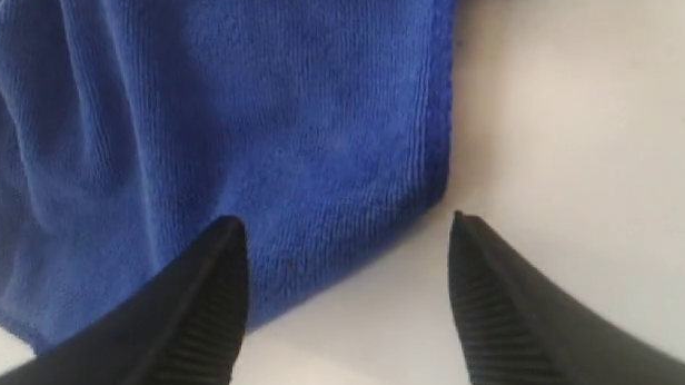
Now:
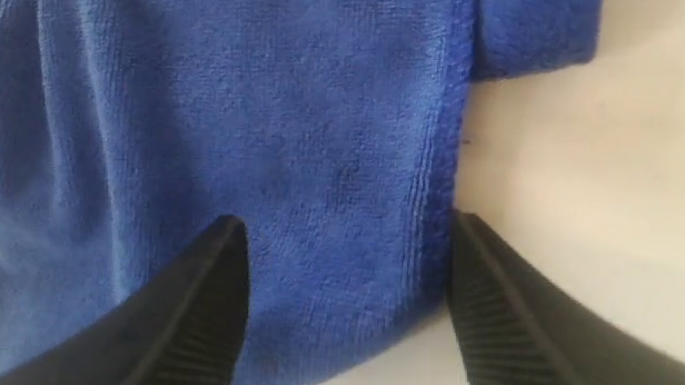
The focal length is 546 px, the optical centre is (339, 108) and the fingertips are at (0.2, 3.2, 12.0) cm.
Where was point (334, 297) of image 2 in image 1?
[343, 198]
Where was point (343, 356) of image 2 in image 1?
[355, 250]
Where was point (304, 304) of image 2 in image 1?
[316, 209]
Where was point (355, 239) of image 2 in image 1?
[360, 148]
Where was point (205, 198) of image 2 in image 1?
[222, 132]
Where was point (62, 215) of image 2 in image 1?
[93, 164]
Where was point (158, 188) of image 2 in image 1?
[179, 126]
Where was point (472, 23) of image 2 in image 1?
out of view
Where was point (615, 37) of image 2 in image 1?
out of view
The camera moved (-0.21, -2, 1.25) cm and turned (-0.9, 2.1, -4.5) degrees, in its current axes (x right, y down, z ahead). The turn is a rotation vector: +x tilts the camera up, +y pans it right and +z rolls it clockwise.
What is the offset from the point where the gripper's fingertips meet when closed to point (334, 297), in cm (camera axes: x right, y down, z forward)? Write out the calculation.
Same point in image 1: (343, 198)
Lens distortion: small
Without the rotation = (343, 198) rotated by (0.9, -2.1, 4.5) degrees = (316, 189)
Shift in y = 189 - 297 = -108 px
Pixels from centre = 189 - 108 = 81 px
Depth = (focal length × move down - pixels from centre × move ahead) / shift = (546 × (-2) - 81 × 1.25) / (-108) = (-1092 - 101.25) / (-108) = -1193.25 / (-108) = 11.0 cm
Right of the camera = (x - centre x) × depth / focal length = (334 - 339) × 11.0 / 546 = -0.1 cm
Down from the camera = (y - centre y) × depth / focal length = (297 - 108) × 11.0 / 546 = 3.8 cm
Offset = (right, down, depth) - fingertips = (-0.1, 3.8, 11.0) - (0.2, 3.2, 12.0) = (-0.3, 0.6, -1.0) cm
Between the fingers? yes
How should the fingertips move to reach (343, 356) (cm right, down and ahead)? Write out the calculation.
Same point in image 1: (355, 250)
Lens distortion: small
Without the rotation = (355, 250) rotated by (0.9, -2.1, 4.5) degrees = (324, 241)
Shift in y = 241 - 356 = -115 px
Pixels from centre = 241 - 108 = 133 px
Depth = (focal length × move down - pixels from centre × move ahead) / shift = (546 × (-2) - 133 × 1.25) / (-115) = (-1092 - 166.25) / (-115) = -1258.25 / (-115) = 10.9 cm
Right of the camera = (x - centre x) × depth / focal length = (343 - 339) × 10.9 / 546 = 0.1 cm
Down from the camera = (y - centre y) × depth / focal length = (356 - 108) × 10.9 / 546 = 5.0 cm
Offset = (right, down, depth) - fingertips = (0.1, 5.0, 10.9) - (0.2, 3.2, 12.0) = (-0.1, 1.8, -1.1) cm
Between the fingers? maybe
